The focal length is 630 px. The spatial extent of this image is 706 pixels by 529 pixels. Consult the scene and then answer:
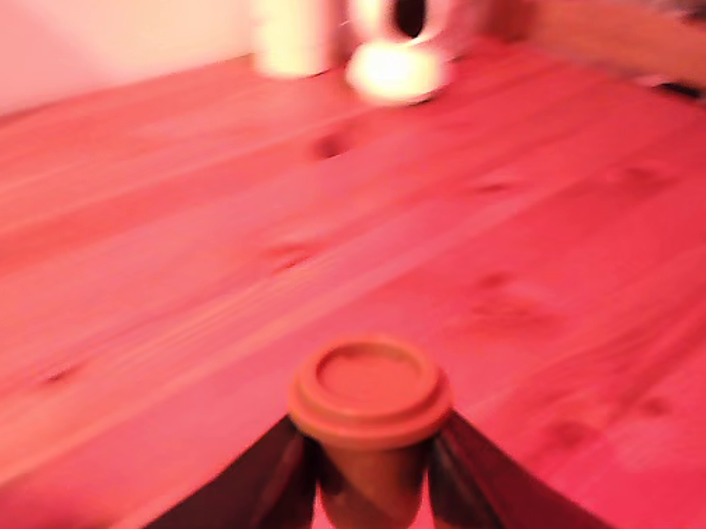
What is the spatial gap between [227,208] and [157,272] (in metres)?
0.078

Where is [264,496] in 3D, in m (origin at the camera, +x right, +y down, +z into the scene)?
(-0.013, 0.033, 0.091)

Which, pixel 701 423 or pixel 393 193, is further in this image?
pixel 393 193

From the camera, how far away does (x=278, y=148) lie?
1.644 ft

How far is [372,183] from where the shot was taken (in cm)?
45.9

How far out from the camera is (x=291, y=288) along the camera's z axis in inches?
14.29

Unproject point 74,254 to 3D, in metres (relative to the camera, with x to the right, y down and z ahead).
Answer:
(-0.170, -0.006, 0.386)

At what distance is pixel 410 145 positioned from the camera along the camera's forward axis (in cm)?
50.5

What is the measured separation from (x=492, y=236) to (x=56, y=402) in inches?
10.48

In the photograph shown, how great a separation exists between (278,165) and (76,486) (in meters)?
0.282

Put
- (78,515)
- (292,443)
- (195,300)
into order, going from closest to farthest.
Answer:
(292,443) → (78,515) → (195,300)

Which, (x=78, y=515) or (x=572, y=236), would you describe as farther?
(x=572, y=236)

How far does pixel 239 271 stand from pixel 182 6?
36.1 centimetres

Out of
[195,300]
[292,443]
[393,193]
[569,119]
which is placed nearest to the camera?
[292,443]

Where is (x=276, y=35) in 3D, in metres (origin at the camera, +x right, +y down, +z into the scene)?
(-0.073, -0.218, 0.605)

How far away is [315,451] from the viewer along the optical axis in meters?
0.115

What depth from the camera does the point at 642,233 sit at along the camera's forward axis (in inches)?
16.17

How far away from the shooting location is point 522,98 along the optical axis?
1.915 feet

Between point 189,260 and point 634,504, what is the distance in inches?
10.40

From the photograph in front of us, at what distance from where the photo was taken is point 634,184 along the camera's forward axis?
1.505ft

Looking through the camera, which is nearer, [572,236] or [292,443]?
[292,443]

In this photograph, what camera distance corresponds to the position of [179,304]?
1.146ft

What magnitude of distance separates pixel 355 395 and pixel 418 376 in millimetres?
13
